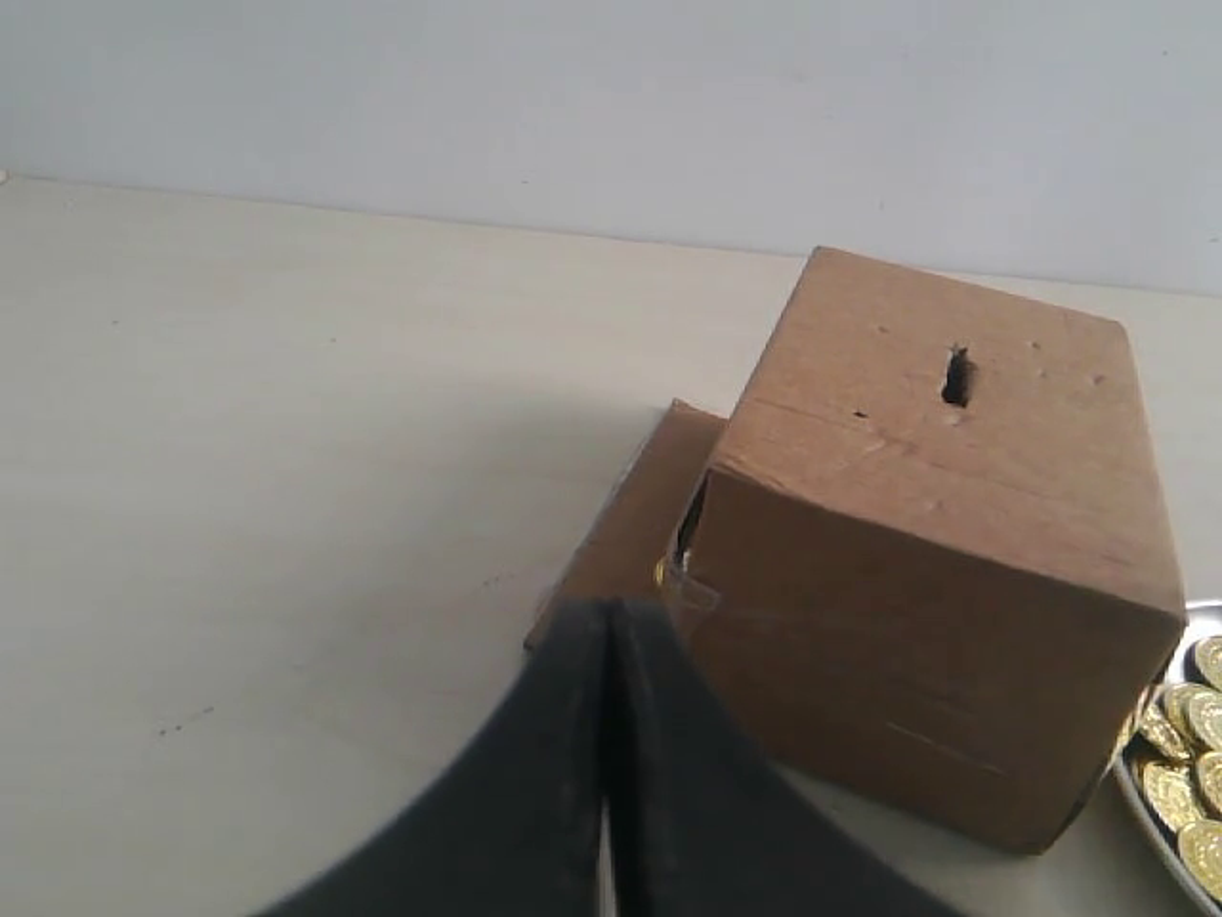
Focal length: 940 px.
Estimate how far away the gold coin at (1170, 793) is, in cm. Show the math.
Actual span ~ 2.2 cm
Opposite edges: (1159, 762), (1183, 826)
Apparent span = sqrt((1183 - 1159)**2 + (826 - 762)**2) = 68 px
Depth = focal length * actual span / apparent span = 940 * 2.2 / 68 = 30.4 cm
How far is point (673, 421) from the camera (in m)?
0.490
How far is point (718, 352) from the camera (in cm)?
56.4
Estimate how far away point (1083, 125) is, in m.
0.647
